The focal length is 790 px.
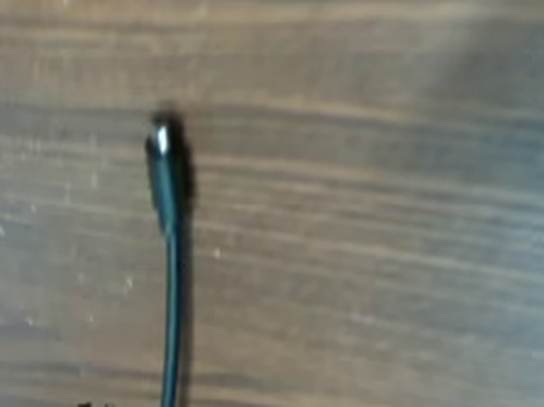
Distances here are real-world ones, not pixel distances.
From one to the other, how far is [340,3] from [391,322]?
84 mm

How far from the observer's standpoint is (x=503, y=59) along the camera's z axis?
0.473 ft

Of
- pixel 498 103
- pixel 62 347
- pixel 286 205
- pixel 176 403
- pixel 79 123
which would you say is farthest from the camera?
pixel 62 347

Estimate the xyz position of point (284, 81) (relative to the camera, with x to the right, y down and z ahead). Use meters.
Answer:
(0.003, -0.027, 0.176)

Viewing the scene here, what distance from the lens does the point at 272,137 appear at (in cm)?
18.7

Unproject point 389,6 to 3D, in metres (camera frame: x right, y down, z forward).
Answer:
(0.023, -0.038, 0.151)

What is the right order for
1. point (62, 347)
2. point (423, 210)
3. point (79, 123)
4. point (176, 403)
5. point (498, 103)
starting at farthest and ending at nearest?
1. point (62, 347)
2. point (176, 403)
3. point (79, 123)
4. point (423, 210)
5. point (498, 103)

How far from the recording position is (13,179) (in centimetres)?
25.5

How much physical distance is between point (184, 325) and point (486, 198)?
119 millimetres

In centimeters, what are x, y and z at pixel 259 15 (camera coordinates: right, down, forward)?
(-0.2, -4.0, 17.0)

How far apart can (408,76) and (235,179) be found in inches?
2.37

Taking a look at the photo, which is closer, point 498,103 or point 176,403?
point 498,103

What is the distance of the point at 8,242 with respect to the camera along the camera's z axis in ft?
0.91

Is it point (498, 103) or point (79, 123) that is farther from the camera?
point (79, 123)

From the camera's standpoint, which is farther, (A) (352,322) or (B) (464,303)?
(A) (352,322)

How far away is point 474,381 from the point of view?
0.20m

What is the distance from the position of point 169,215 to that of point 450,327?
7.8 cm

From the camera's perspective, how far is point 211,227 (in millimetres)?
217

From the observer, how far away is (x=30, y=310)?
0.30 metres

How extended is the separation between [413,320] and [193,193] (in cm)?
6.6

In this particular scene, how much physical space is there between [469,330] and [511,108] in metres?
0.06

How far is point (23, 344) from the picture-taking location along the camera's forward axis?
12.42 inches

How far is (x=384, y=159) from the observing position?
0.17 m
